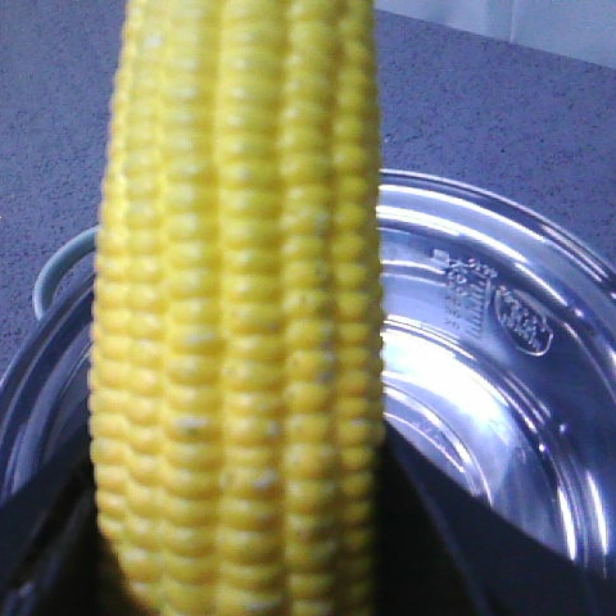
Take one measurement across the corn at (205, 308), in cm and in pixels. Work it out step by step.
Real size ≈ 4.1 cm
Edge pixels: (94, 308), (380, 308)
Size in pixels = 380 - 94 = 286 px
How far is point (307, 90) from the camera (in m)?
0.085
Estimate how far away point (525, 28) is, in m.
0.497
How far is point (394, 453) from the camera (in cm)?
9.0
